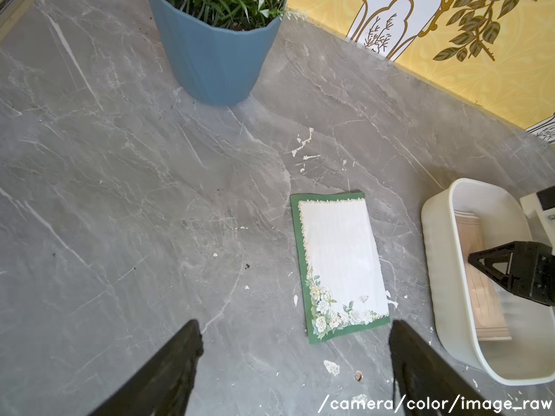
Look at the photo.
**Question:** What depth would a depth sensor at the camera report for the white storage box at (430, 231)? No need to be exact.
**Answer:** I'd say 33 centimeters.

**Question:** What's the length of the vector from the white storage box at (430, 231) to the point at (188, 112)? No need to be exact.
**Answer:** Looks like 37 centimeters.

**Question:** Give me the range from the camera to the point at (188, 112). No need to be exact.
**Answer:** I'd say 30 centimeters.

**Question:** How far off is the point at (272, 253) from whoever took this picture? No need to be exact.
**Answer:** Close to 28 centimeters.

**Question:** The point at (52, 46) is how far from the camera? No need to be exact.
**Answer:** Looks like 28 centimeters.

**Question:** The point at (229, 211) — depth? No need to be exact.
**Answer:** That's 28 centimeters.

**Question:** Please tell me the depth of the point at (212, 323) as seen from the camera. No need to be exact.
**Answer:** 25 centimeters, roughly.

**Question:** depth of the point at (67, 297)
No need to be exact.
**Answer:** It's roughly 22 centimeters from the lens.

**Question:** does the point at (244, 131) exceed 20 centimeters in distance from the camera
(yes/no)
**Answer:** yes

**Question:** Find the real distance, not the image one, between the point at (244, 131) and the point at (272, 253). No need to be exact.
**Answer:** They're about 16 centimeters apart.

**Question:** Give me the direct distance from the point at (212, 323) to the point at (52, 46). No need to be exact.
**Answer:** My estimate is 34 centimeters.

